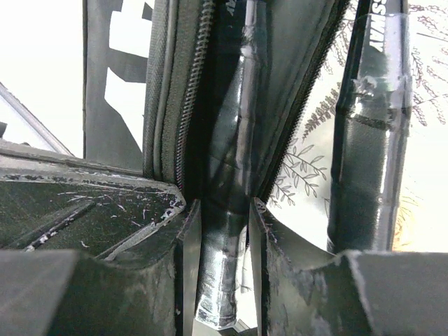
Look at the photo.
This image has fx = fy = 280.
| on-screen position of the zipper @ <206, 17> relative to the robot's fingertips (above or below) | above |
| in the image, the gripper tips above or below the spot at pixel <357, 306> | above |
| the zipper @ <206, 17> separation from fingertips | 92 mm |
